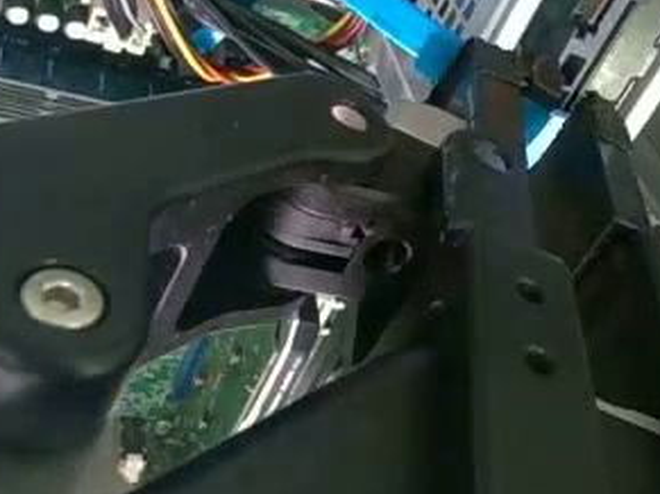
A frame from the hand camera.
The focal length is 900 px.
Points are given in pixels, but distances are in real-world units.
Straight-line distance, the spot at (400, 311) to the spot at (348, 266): 0.4 in.
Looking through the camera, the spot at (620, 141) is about 5.5 in away.
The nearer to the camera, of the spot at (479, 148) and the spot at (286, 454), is the spot at (286, 454).
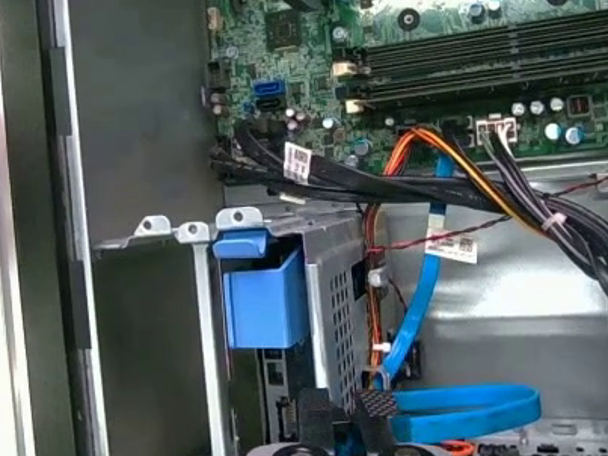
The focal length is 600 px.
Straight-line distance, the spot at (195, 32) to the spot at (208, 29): 0.6 in.
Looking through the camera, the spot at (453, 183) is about 10.7 in away.
